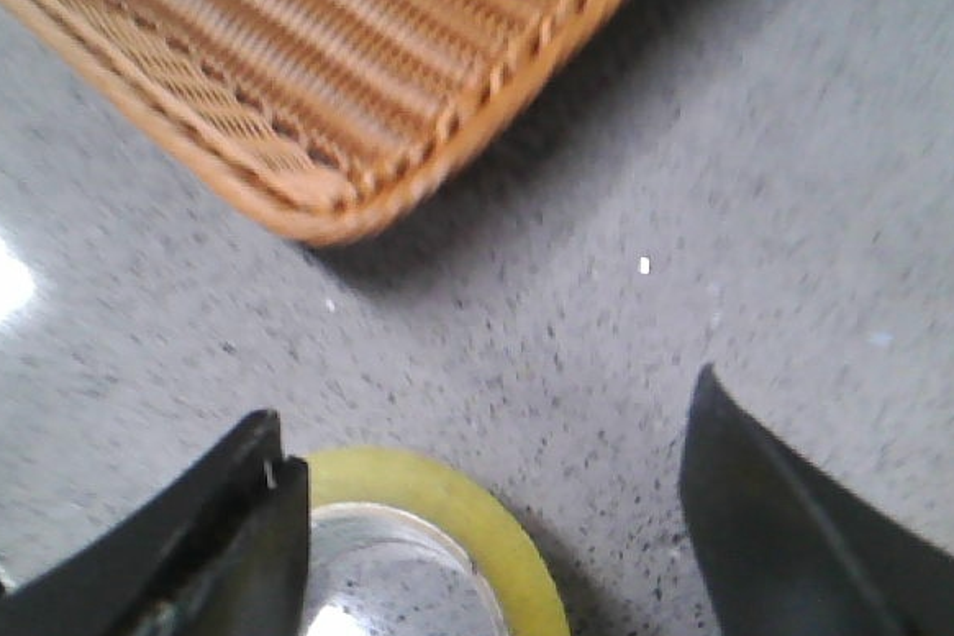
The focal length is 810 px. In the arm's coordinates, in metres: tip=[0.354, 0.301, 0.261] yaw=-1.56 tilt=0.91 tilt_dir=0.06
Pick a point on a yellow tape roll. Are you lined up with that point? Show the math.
Yellow tape roll: at (408, 482)
Spot straight below the gripper: (519, 575)
Error right in the image ≈ -0.028 m
Error up in the image ≈ 0.023 m
Image right, in the arm's axes = (cos(yaw), sin(yaw)) = (cos(-1.56), sin(-1.56)) = (0.011, -1.000)
Image up, in the arm's axes = (-sin(yaw), cos(yaw)) = (1.000, 0.011)
Move = error right × image right + error up × image up = -0.028 × (0.011, -1.000) + 0.023 × (1.000, 0.011) = (0.023, 0.028) m
Target = tip + move = (0.354, 0.301) + (0.023, 0.028) = (0.377, 0.329) m
Length of the move = √(0.023² + 0.028²) = 0.036 m
Lined up (within 0.02 m)? 0.036 ≥ 0.02, so no
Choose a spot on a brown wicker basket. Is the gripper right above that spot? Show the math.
Brown wicker basket: at (322, 35)
Spot straight below the gripper: (519, 575)
Error right in the image ≈ -0.071 m
Error up in the image ≈ 0.210 m
Image right, in the arm's axes = (cos(yaw), sin(yaw)) = (cos(-1.56), sin(-1.56)) = (0.011, -1.000)
Image up, in the arm's axes = (-sin(yaw), cos(yaw)) = (1.000, 0.011)
Move = error right × image right + error up × image up = -0.071 × (0.011, -1.000) + 0.210 × (1.000, 0.011) = (0.209, 0.073) m
Target = tip + move = (0.354, 0.301) + (0.209, 0.073) = (0.563, 0.374) m
Length of the move = √(0.209² + 0.073²) = 0.221 m
Lined up (within 0.02 m)? 0.221 ≥ 0.02, so no
